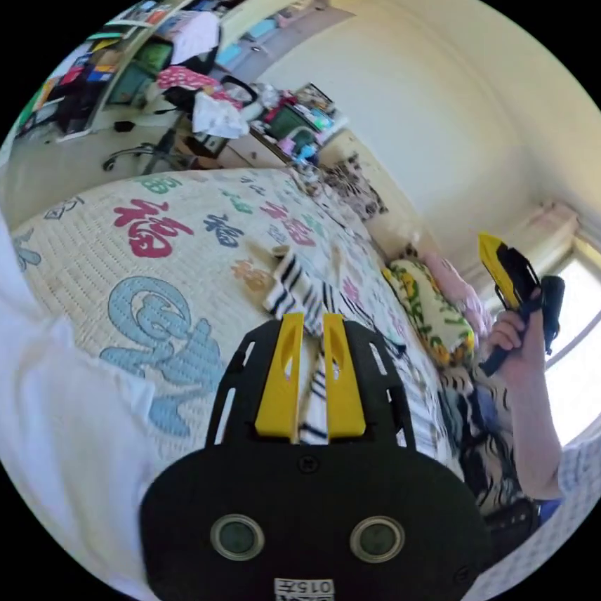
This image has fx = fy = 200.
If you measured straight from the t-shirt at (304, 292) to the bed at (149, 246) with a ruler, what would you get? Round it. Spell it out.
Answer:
twenty-seven centimetres
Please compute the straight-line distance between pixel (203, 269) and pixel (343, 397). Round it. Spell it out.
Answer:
twenty-six centimetres
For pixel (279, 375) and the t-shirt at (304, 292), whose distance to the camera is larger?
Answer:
the t-shirt at (304, 292)
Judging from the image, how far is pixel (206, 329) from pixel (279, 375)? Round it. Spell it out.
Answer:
seventeen centimetres
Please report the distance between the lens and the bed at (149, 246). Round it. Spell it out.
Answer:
twenty-one centimetres
